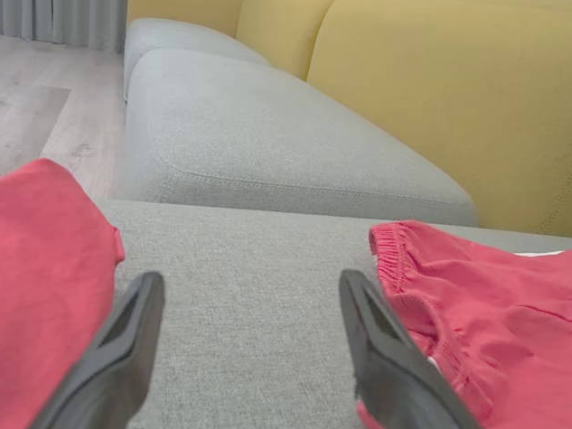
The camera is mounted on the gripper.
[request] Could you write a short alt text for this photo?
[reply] A gripper reaches over a grey and yellow sofa with pinkish-red fabric lying on both sides.
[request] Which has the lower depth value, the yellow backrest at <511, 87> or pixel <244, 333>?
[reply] Pixel <244, 333>.
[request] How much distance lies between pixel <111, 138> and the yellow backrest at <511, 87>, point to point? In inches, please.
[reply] 50.1 inches.
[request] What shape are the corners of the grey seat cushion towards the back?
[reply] They are softly rounded rather than sharp.
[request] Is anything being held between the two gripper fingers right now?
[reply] No, the fingers are open with nothing held between them.
